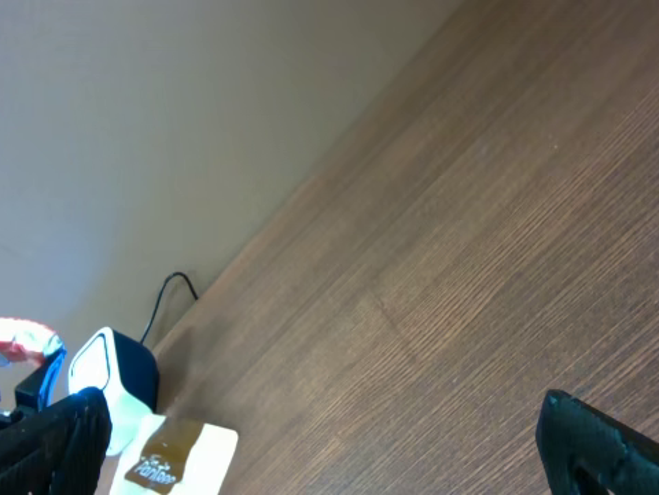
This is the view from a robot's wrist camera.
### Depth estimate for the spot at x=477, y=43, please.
19.5 in.

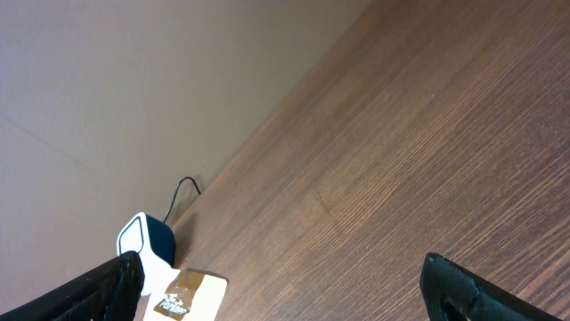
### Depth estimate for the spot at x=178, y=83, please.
21.8 in.

